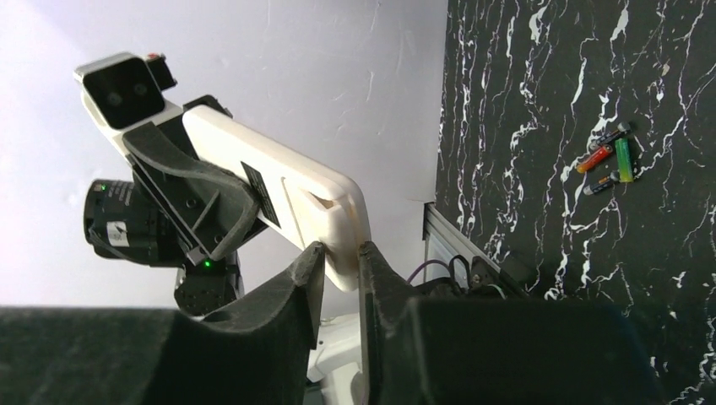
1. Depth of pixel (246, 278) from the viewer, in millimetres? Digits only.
811
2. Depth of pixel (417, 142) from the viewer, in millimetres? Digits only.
785
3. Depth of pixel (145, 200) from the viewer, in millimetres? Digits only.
299
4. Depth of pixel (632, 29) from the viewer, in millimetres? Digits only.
340
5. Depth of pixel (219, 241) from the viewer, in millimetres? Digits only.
234
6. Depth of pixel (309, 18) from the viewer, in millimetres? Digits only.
649
